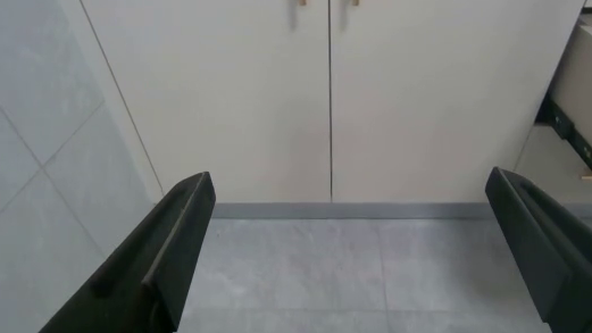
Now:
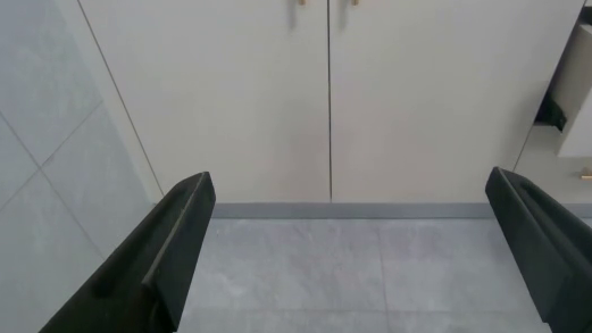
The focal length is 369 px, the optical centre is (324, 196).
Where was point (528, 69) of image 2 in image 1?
[529, 70]
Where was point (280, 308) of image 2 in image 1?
[280, 308]
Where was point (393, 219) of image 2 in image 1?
[393, 219]
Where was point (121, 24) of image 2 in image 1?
[122, 24]
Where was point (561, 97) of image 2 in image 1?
[562, 98]
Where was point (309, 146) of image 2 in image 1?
[310, 146]
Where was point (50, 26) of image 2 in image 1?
[52, 26]
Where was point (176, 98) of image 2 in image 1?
[178, 98]
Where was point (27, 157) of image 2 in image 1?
[29, 156]
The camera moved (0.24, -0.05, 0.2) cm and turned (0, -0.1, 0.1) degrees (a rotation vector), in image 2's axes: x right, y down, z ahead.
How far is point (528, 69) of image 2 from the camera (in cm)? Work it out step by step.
Same point in image 1: (529, 70)
Lens distortion: small
Corrected for the turn = (529, 70) rotated by (0, 0.1, -0.1) degrees = (530, 70)
Shift in x = 530 - 528 = 2 px, too small to triangulate
Depth by eye: about 65.5 cm
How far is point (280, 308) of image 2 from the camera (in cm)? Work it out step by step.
Same point in image 1: (280, 308)
Lens distortion: small
Corrected for the turn = (280, 308) rotated by (0, 0.1, -0.1) degrees = (281, 308)
Shift in x = 281 - 280 = 1 px, too small to triangulate
Depth by eye: about 81.2 cm
